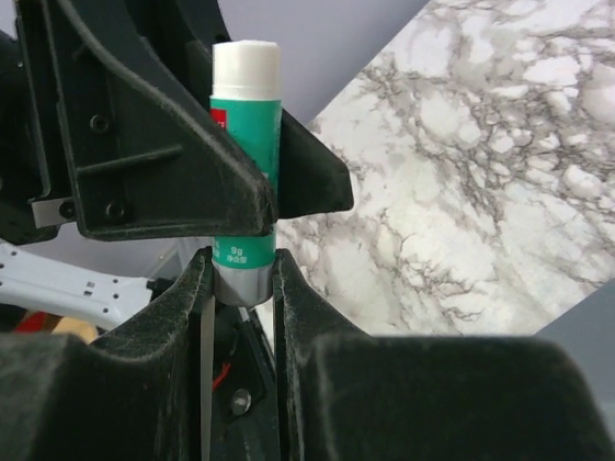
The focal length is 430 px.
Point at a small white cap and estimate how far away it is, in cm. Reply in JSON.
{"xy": [246, 66], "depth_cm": 10.8}
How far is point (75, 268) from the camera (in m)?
0.475
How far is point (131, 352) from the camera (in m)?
0.067
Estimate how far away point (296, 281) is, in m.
0.109
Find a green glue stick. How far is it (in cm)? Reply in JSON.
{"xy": [246, 100], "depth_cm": 10.9}
